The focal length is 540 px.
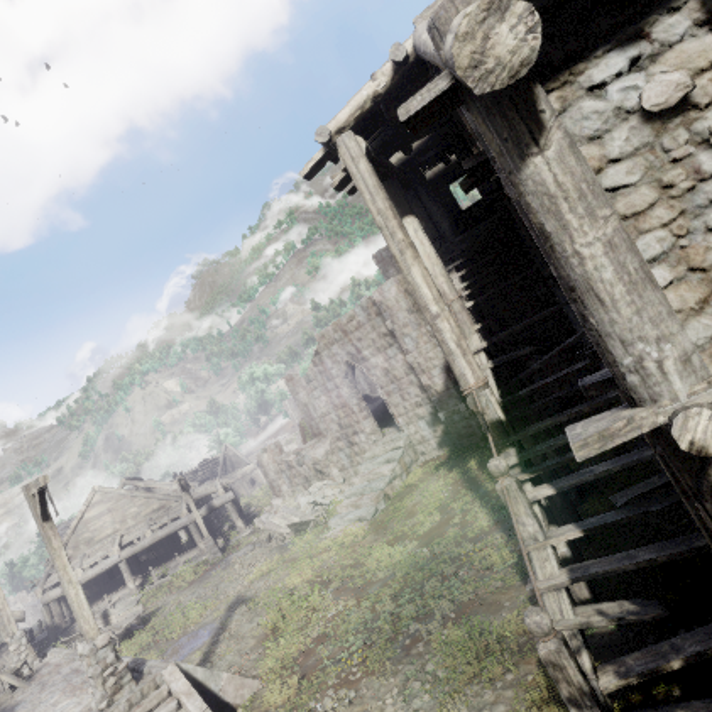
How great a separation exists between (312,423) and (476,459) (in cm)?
1641

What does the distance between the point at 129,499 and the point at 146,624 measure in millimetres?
11106

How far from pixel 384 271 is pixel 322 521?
1068 inches

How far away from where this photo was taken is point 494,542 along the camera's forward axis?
14643mm

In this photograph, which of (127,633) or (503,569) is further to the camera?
(127,633)

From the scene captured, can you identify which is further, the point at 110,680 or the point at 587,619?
the point at 110,680

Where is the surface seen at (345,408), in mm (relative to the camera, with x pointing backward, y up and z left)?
(-26968, -2480, 642)

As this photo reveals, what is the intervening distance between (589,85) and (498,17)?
3.38 feet

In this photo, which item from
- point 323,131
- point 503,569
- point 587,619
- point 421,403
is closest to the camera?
point 587,619

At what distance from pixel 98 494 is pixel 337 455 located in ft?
51.3

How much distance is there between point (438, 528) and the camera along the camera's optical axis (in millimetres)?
18265

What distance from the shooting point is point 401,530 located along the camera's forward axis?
19927mm

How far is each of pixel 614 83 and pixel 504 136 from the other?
81 centimetres

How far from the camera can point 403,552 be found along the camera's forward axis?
18076 millimetres

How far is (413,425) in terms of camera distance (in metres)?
24.6

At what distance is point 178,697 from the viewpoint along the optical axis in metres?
11.0

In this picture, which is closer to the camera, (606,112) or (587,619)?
(606,112)

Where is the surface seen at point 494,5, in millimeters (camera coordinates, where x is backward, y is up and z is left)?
(-3396, 2235, -871)

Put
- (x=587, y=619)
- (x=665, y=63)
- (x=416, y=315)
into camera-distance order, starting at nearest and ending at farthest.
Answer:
(x=665, y=63)
(x=587, y=619)
(x=416, y=315)

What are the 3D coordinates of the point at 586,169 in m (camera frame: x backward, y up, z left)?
(-4.03, 1.36, -1.63)

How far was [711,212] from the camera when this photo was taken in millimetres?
3898

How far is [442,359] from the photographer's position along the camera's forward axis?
22396mm

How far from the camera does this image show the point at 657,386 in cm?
396
